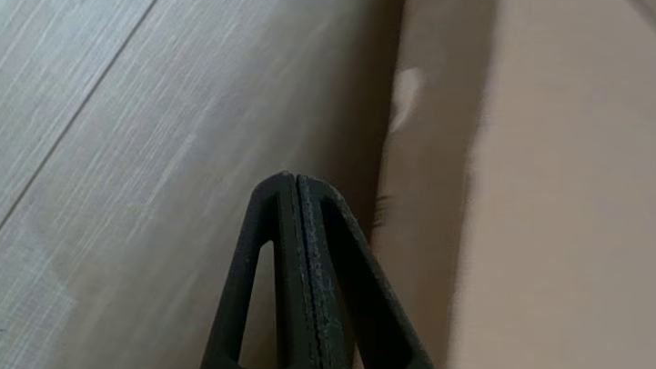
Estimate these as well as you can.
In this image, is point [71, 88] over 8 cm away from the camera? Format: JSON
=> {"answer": true}
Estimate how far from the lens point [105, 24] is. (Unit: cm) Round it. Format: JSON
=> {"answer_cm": 20}
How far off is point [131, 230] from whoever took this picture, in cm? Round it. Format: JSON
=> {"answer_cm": 21}
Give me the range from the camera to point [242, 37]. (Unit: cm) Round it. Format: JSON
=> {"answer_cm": 23}
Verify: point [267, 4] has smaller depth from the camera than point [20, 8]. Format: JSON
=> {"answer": false}
